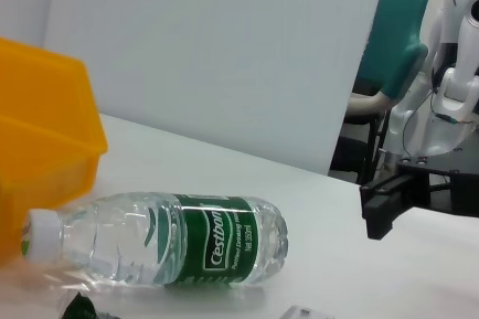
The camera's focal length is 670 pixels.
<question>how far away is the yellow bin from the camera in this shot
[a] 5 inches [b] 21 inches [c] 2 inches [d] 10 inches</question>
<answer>[b]</answer>
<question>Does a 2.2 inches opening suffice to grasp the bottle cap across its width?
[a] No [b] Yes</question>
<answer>[b]</answer>
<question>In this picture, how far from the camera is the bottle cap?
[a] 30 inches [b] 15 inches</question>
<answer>[b]</answer>
